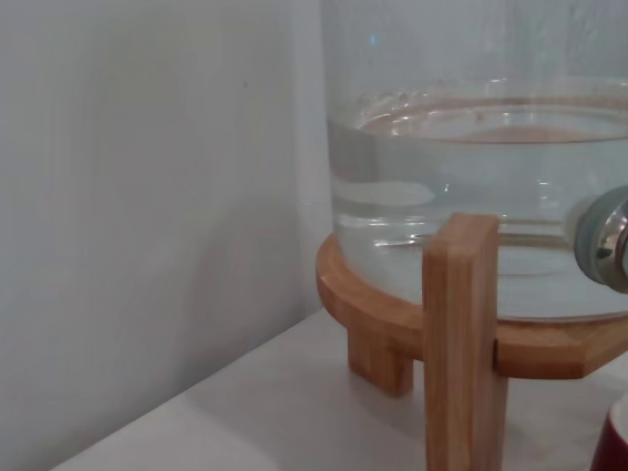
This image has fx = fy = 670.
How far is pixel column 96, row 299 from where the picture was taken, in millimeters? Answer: 340 millimeters.
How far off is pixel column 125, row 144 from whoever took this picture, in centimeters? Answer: 33.1 centimeters.
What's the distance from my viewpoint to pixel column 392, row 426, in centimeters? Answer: 34.1 centimeters.
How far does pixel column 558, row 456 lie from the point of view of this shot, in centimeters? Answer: 31.4 centimeters.
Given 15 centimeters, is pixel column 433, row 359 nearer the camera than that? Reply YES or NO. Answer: NO.
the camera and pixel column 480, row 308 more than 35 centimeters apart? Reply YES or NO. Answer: NO.
